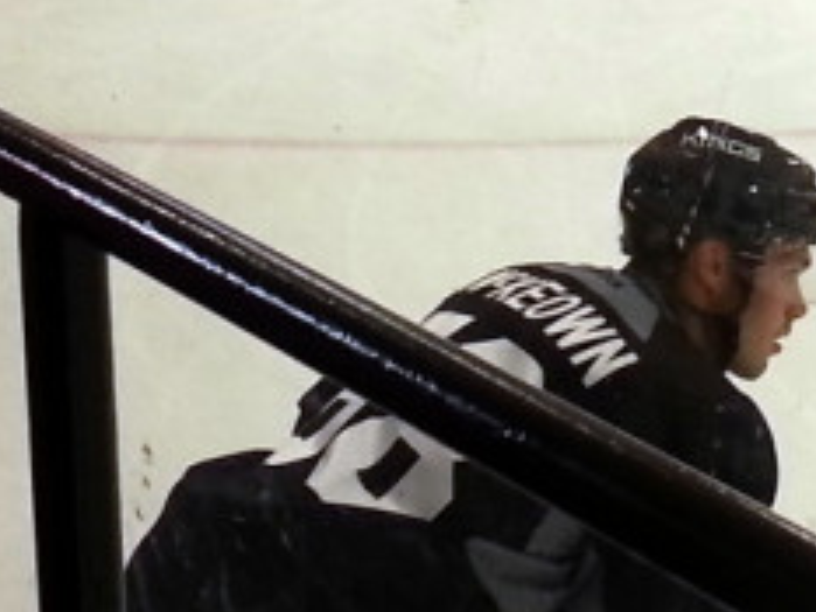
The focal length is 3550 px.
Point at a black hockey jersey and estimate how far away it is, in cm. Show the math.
Position in the image: (471, 568)
Opposite edges: (127, 596), (772, 498)
Size in pixels = sqrt((772 - 127)^2 + (596 - 498)^2) = 652 px
Real size: about 72.2 cm
Distance = focal length * real size / size in pixels = 3550 * 72.2 / 652 = 393.1 cm
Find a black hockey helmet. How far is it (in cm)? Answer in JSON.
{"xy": [719, 194], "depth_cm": 485.8}
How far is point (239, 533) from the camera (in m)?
3.975
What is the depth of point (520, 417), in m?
3.008
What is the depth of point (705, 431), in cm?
412.1
